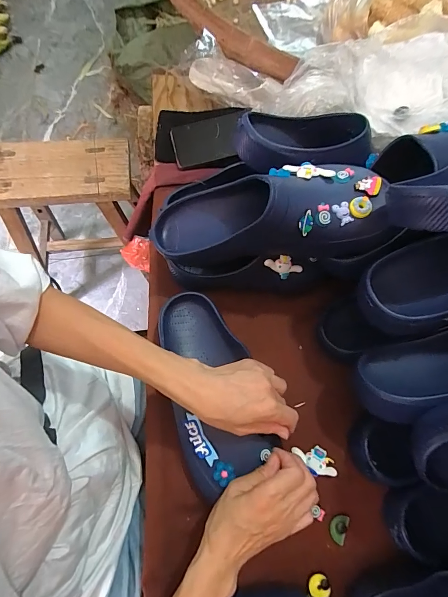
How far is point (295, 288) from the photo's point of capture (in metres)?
0.511

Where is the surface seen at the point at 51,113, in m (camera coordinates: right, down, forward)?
(-0.832, -0.893, 1.613)

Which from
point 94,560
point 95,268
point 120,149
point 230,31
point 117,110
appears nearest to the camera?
point 94,560

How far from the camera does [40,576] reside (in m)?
0.354

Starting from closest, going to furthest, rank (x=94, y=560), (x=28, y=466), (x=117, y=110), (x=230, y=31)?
(x=28, y=466) < (x=94, y=560) < (x=230, y=31) < (x=117, y=110)

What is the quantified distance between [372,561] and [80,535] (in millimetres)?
346

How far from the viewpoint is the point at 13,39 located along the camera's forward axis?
186.0cm

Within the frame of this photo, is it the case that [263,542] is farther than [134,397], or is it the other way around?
[134,397]

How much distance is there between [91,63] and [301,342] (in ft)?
6.605

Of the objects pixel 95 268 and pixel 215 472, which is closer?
pixel 215 472

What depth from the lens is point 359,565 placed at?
398 millimetres

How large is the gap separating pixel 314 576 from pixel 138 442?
0.954 ft

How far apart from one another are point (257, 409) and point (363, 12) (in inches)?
24.68

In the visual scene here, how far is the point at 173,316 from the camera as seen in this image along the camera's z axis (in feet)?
1.549

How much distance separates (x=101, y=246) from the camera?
1.100m

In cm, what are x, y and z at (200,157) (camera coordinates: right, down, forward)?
(-4.1, -25.2, 59.7)

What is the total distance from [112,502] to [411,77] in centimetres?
73.1

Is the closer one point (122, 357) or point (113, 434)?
point (122, 357)

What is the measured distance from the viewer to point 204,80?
0.608m

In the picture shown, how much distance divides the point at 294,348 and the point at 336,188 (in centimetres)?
23.2

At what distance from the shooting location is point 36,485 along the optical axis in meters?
0.280

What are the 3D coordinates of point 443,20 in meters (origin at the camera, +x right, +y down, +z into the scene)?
(0.301, -0.380, 0.459)

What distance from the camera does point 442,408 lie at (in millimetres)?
339
